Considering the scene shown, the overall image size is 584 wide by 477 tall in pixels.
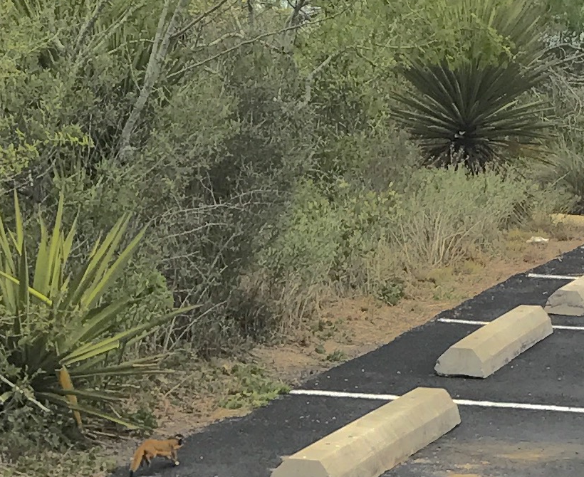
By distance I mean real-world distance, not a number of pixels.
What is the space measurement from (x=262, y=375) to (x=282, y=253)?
5.23 feet

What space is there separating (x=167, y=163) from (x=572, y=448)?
3.09 meters

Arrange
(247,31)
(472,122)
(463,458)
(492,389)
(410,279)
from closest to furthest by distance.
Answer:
1. (463,458)
2. (492,389)
3. (247,31)
4. (410,279)
5. (472,122)

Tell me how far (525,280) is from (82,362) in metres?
7.17

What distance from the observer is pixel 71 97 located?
28.6 ft

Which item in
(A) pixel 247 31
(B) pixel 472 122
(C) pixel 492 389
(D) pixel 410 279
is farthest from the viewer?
(B) pixel 472 122

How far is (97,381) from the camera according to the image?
307 inches

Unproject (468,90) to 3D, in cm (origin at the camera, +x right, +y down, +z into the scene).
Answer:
(231, -194, 1906)

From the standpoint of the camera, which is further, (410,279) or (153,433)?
(410,279)

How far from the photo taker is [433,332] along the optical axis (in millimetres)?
11065

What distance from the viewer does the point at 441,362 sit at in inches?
371

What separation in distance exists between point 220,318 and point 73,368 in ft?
7.51

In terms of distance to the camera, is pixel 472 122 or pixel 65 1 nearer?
pixel 65 1

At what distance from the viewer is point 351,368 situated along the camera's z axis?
964 cm

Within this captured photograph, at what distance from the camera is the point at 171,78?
9.81 m

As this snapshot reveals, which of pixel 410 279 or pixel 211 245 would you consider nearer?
pixel 211 245

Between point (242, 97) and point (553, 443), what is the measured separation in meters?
3.54

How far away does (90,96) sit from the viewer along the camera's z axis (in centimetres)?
878

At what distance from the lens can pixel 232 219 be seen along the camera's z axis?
31.8ft

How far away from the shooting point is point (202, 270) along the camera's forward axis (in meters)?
9.52

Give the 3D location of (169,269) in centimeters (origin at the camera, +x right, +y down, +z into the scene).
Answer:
(-79, 20, 938)

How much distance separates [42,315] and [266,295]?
3.45 m

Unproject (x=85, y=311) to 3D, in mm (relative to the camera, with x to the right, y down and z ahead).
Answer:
(-1054, 373, 7459)
